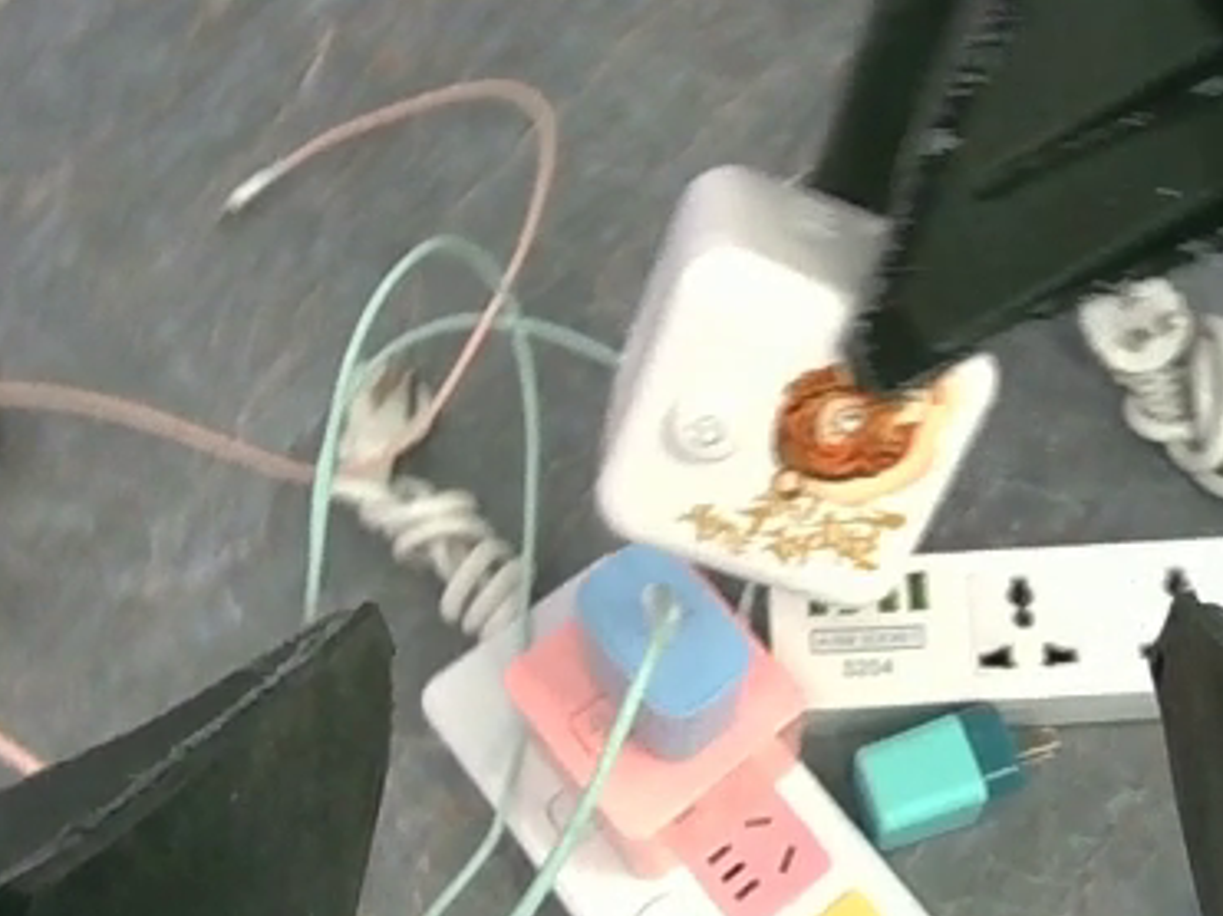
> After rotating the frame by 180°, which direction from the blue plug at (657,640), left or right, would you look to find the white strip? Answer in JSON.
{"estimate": "left"}
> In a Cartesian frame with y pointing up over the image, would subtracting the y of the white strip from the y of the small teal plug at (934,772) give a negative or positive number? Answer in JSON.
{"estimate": "negative"}
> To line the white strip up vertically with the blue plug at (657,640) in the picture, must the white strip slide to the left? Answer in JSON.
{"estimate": "yes"}
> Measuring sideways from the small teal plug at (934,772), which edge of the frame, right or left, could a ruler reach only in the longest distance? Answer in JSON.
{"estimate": "left"}
